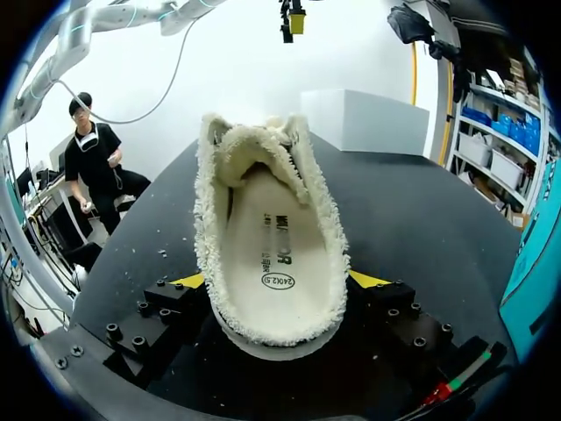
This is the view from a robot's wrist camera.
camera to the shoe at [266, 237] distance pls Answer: Maybe 11.2 centimetres.
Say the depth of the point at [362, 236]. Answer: The camera is 16.0 centimetres from the point at [362, 236].
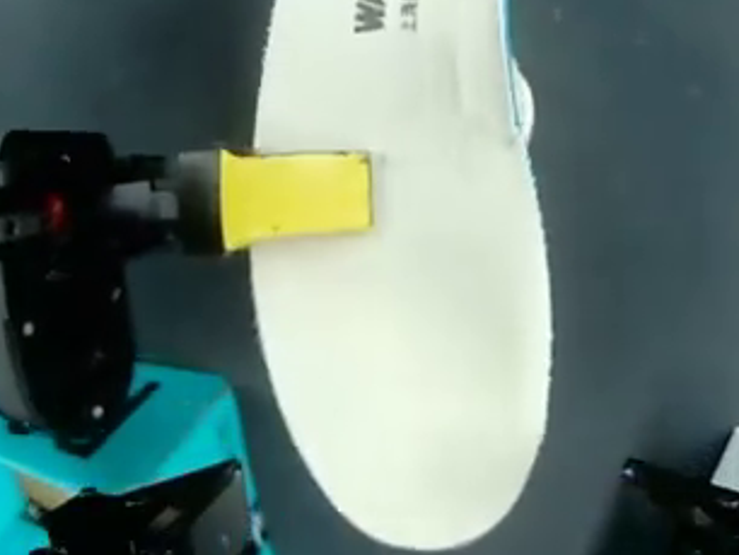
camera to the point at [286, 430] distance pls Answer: Maybe 39.7 centimetres.
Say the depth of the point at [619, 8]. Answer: The camera is 24.7 centimetres from the point at [619, 8].
